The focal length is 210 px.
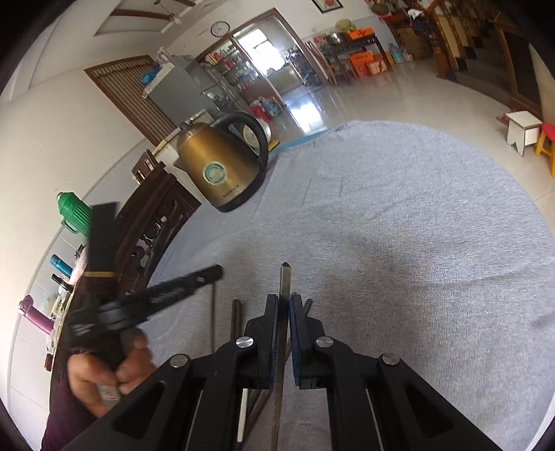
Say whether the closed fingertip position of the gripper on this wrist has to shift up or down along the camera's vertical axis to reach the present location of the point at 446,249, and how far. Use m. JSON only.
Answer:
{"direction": "up", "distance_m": 0.031}

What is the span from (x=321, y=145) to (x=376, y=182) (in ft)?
0.70

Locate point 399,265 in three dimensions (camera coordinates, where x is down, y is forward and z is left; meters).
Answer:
(0.021, 0.197, -0.122)

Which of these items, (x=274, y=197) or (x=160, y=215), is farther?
(x=160, y=215)

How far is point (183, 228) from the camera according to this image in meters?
0.62

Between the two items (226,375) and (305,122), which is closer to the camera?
(226,375)

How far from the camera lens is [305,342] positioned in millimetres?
84

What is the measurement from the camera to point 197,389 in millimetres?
64

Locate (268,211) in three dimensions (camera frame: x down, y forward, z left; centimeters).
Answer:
(-6.1, 39.0, 2.3)

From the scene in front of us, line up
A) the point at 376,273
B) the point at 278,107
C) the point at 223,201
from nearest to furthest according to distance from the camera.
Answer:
the point at 376,273
the point at 223,201
the point at 278,107

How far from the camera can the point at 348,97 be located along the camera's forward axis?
227.3 centimetres

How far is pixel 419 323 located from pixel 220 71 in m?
4.75

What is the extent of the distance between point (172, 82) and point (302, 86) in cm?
284.3

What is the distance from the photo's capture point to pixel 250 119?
413mm

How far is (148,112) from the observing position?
1.97 meters

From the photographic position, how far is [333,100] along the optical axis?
2.46 meters

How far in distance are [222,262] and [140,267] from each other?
405mm

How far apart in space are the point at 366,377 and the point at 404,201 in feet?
0.77

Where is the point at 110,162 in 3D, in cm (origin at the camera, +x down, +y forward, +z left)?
(-77.8, 141.8, 161.5)

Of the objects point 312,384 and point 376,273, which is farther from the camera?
point 376,273

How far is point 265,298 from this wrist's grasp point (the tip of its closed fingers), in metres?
0.15

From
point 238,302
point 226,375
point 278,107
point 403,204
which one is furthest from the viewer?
point 278,107

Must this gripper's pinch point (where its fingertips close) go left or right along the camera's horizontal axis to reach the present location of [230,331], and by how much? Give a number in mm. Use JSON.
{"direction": "left", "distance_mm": 71}

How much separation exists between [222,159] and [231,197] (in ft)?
0.29

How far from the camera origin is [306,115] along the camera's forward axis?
2.54 metres

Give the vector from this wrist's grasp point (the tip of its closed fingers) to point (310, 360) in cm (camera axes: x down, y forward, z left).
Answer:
(1.0, -5.4, -1.0)

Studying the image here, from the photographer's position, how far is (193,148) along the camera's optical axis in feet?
1.30
